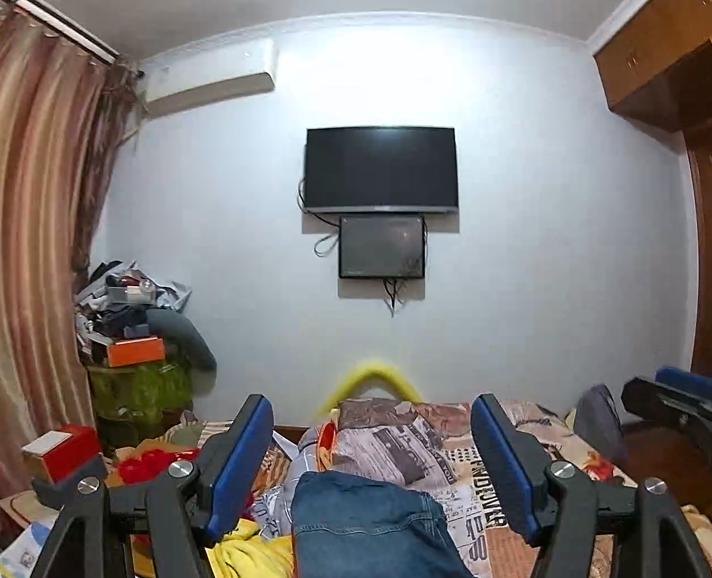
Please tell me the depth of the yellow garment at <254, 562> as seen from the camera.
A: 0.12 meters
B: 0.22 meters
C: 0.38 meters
C
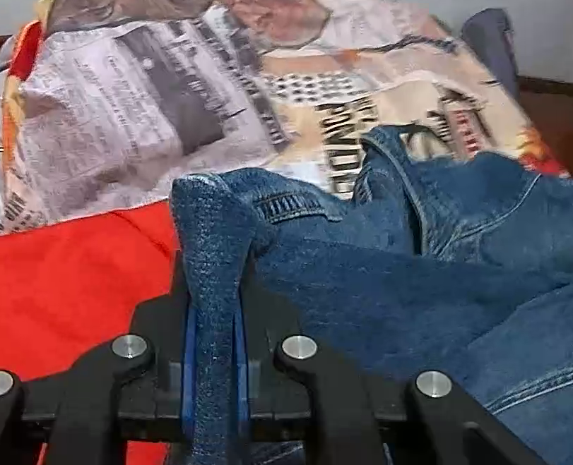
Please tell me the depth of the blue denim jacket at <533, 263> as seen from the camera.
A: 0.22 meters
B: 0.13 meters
A
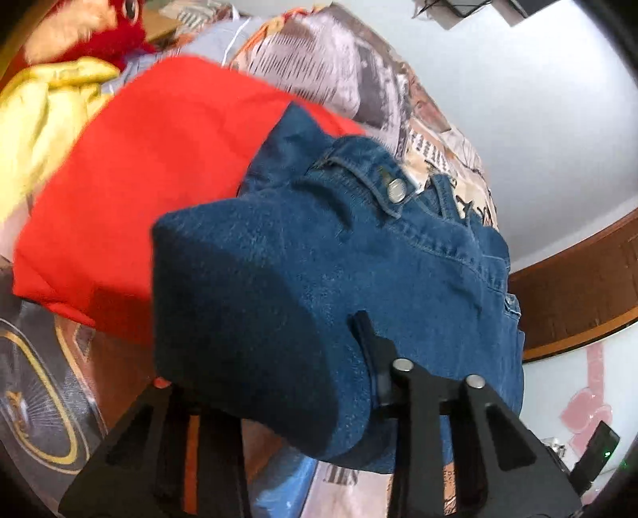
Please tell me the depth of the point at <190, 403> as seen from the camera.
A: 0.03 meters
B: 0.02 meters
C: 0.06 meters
C
